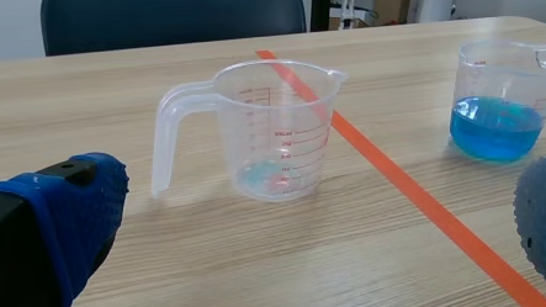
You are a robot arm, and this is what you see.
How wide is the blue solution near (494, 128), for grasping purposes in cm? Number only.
7.4

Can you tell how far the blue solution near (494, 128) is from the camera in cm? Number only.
41.4

